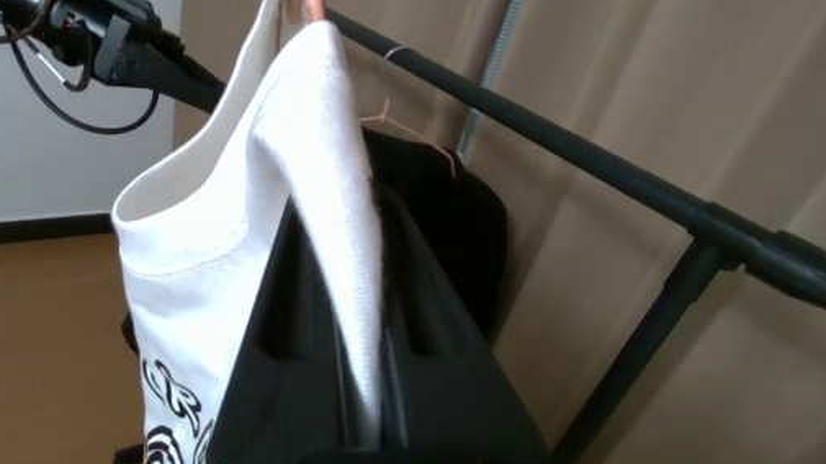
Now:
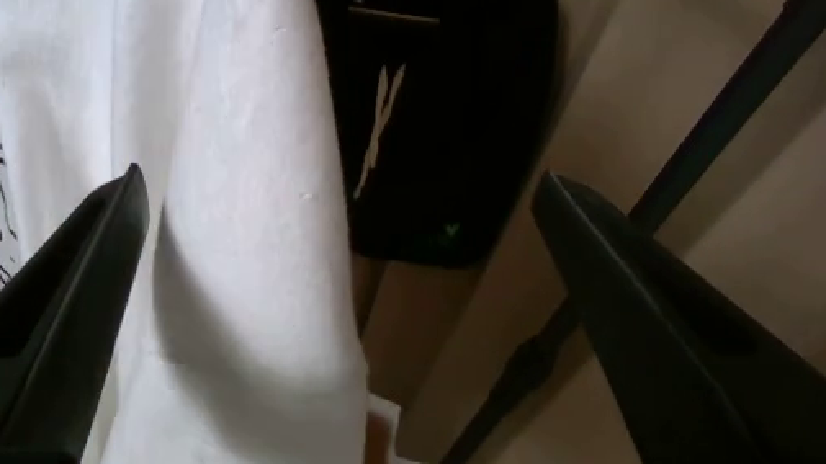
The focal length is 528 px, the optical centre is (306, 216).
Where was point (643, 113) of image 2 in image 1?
[579, 306]
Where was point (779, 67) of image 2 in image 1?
[668, 323]
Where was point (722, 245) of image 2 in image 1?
[652, 422]
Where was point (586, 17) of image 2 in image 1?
[528, 225]
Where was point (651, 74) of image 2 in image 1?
[582, 276]
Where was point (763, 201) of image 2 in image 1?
[677, 388]
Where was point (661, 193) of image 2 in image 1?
[600, 402]
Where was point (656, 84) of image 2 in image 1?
[587, 285]
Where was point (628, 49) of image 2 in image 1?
[563, 255]
